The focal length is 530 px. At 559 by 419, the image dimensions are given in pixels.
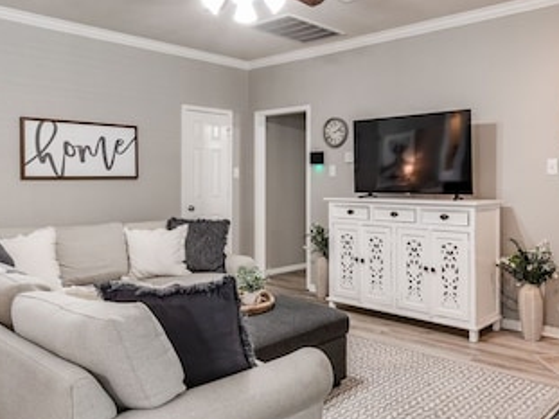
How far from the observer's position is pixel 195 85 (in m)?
5.80

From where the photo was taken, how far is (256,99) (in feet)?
20.6

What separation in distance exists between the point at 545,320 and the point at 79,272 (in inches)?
146

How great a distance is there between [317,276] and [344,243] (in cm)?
69

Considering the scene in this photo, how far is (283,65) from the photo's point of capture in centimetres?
594

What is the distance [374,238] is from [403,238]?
11.4 inches

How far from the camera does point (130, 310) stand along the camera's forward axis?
5.24 ft

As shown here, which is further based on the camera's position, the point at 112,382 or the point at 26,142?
the point at 26,142

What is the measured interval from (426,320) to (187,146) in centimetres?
311

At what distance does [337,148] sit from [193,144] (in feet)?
5.19

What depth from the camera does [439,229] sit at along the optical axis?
4.09 meters

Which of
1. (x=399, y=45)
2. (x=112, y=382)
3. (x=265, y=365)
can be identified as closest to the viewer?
(x=112, y=382)

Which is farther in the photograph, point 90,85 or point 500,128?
point 90,85

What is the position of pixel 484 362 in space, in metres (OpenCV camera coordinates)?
(1.40, 1.04, 3.50)

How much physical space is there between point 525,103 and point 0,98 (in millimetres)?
4316

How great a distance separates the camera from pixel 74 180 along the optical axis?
500cm

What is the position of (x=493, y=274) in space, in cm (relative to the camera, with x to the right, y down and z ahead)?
(174, 52, 414)

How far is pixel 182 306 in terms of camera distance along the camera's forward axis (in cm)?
175

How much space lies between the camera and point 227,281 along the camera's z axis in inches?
73.8

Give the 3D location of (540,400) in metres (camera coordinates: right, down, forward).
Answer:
(1.48, 1.07, 2.88)

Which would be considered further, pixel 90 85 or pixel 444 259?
pixel 90 85

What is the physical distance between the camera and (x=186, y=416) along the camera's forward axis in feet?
5.09

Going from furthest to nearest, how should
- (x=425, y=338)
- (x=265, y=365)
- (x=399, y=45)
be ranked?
1. (x=399, y=45)
2. (x=425, y=338)
3. (x=265, y=365)
